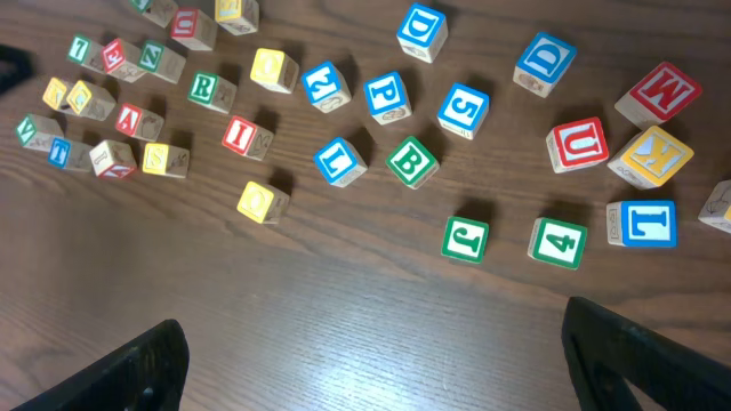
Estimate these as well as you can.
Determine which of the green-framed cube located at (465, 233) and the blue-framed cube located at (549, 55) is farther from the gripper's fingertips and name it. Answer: the blue-framed cube
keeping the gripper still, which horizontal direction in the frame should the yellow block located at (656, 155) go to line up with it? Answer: left
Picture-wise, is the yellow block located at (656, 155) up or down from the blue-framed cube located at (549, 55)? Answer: down
